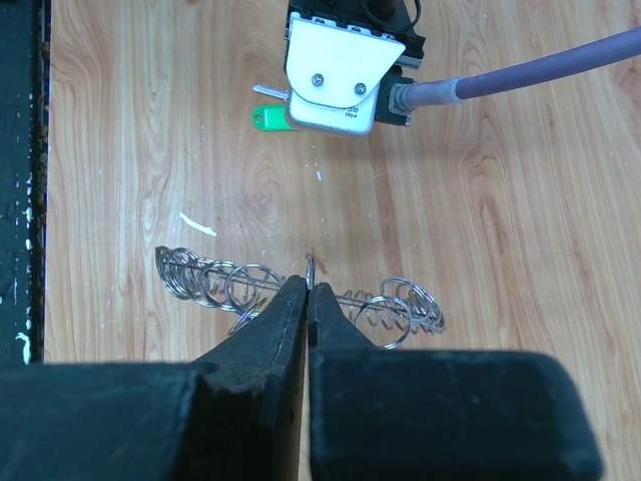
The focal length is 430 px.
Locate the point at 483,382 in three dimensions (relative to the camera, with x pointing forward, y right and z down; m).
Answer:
(0.033, 0.013, 0.011)

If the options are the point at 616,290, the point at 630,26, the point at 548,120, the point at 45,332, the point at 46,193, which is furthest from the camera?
the point at 630,26

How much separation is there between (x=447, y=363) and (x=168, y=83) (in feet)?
1.25

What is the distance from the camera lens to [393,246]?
0.36 m

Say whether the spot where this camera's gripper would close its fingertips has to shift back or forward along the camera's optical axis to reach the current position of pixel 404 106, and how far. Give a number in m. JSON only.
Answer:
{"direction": "forward", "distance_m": 0.048}

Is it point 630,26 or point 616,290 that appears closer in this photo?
point 616,290

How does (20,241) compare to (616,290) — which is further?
(616,290)

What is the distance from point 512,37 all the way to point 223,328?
1.274 ft

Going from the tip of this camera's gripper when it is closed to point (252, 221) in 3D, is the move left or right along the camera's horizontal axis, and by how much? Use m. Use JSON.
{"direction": "left", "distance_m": 0.050}

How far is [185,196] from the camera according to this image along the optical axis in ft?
1.13

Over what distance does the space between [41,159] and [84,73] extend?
0.08 meters

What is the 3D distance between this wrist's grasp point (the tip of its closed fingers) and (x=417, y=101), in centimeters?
10.2

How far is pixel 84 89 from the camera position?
0.35 metres

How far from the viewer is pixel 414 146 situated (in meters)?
0.38

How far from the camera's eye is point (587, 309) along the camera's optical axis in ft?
1.23

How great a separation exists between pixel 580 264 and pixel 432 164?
16.1 centimetres

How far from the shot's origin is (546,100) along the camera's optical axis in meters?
0.41

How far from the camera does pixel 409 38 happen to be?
24.2cm

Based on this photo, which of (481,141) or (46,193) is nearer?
(46,193)

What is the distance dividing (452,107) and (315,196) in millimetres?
157

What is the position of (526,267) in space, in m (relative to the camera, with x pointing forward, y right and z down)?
(0.373, 0.181, 0.023)

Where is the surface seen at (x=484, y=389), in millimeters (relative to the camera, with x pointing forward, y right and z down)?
(32, 12, 11)

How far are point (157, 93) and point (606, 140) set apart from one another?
420 mm

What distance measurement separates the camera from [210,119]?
0.36 m

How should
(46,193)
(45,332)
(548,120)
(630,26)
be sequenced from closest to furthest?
(45,332) < (46,193) < (548,120) < (630,26)

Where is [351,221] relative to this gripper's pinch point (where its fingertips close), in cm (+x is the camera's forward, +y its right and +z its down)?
(20.9, 3.0, -3.3)

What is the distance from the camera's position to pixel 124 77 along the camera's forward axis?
0.36 m
